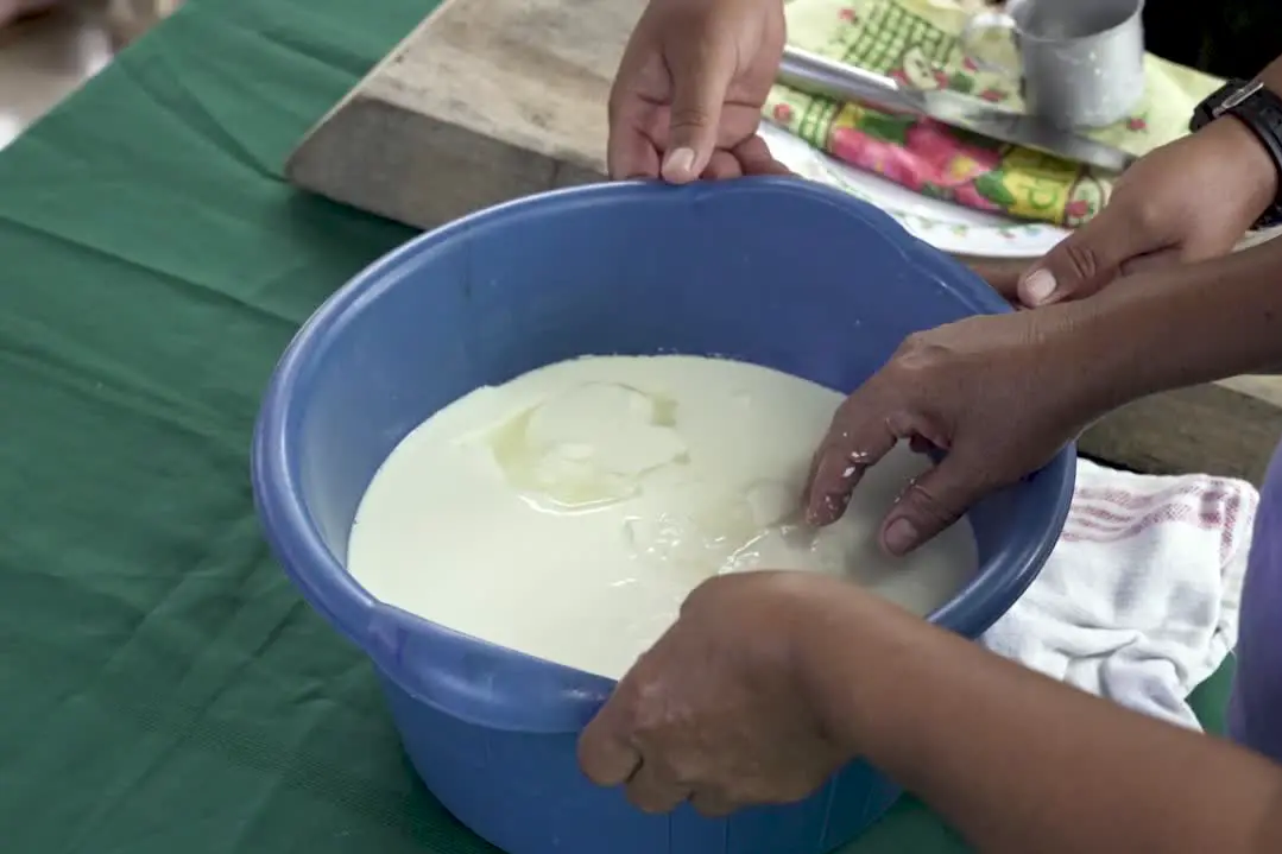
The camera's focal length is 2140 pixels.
Distance of the silver utensil from the lens?
Options: 1213 mm | 2495 mm | 5131 mm
Answer: 1213 mm
Estimate how far from the lens the blue plastic basin is.
Options: 1065 mm | 243 mm | 651 mm | 398 mm
Answer: 1065 mm
How far is the white towel from where the picture was taken?
Options: 1019 mm | 574 mm | 323 mm
Answer: 1019 mm
Looking at this photo, what's the depth of the wristwatch?
Options: 1617 mm | 2598 mm | 1006 mm | 626 mm
Answer: 1006 mm
